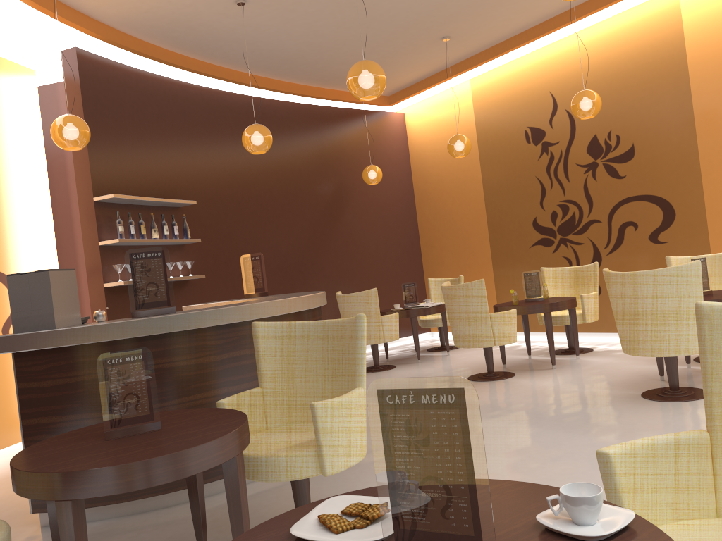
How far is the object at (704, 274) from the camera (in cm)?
526.7
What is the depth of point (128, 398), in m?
2.451
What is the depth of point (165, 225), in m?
6.928
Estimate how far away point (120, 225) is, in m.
6.309
